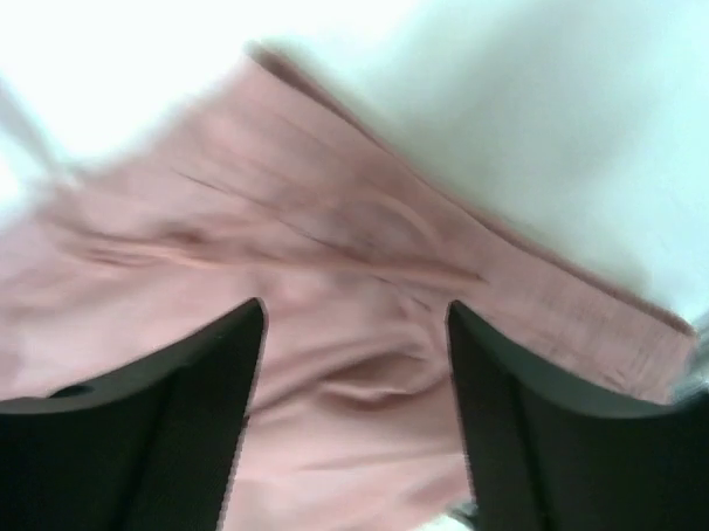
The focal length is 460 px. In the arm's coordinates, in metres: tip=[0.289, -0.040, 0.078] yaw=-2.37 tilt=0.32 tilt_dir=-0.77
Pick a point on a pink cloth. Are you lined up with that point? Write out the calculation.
Pink cloth: at (268, 198)
Where the gripper would land: (362, 215)
Error right in the picture ≈ -0.041 m
Error up in the picture ≈ 0.009 m
Picture right, in the arm's axes = (cos(yaw), sin(yaw)) = (cos(-2.37), sin(-2.37)) = (-0.717, -0.697)
Picture up, in the arm's axes = (-sin(yaw), cos(yaw)) = (0.697, -0.717)
Move = error right × picture right + error up × picture up = -0.041 × (-0.717, -0.697) + 0.009 × (0.697, -0.717) = (0.036, 0.022) m
Target = tip + move = (0.289, -0.040) + (0.036, 0.022) = (0.325, -0.018) m
Distance to move = √(0.036² + 0.022²) = 0.042 m
Lined up (within 0.02 m)? 0.042 ≥ 0.02, so no
